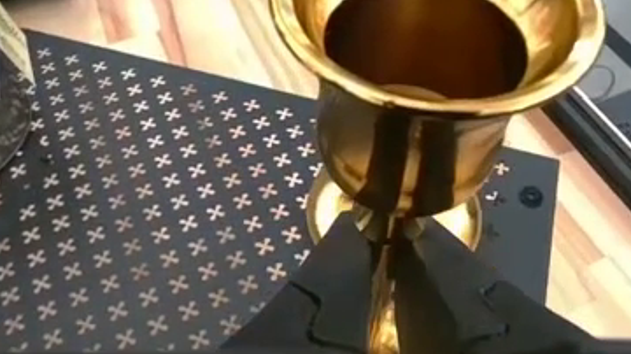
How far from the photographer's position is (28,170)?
243mm

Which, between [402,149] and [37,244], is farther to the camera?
[37,244]

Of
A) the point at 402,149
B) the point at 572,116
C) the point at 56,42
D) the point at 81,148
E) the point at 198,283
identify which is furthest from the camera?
the point at 572,116

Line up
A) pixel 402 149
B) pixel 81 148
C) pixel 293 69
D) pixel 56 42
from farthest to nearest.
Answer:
1. pixel 293 69
2. pixel 56 42
3. pixel 81 148
4. pixel 402 149

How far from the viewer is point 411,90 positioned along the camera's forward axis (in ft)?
0.34

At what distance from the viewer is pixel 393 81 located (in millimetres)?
105

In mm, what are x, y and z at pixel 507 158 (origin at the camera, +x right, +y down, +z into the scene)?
(82, -8, 240)

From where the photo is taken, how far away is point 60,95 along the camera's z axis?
27.0 centimetres

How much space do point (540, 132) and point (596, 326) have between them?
0.483ft

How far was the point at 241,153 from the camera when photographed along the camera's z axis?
24.9 centimetres

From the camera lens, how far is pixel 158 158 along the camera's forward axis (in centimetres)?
24.8

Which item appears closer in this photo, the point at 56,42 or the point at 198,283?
the point at 198,283

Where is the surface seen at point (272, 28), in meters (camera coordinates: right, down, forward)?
(-0.037, -0.130, 0.491)

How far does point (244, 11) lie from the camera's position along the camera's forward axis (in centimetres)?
50.5

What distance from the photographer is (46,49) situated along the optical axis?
28.9 cm

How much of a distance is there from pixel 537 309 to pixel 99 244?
0.622 feet

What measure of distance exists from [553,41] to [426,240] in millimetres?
36

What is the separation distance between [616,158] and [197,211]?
0.30 metres

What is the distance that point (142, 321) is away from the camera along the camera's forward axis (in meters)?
0.20

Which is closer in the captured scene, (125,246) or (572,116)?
(125,246)

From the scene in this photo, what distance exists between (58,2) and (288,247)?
1.368ft

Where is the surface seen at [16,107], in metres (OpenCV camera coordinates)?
(-0.128, -0.030, 0.242)

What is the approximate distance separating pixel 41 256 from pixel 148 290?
4.5 centimetres
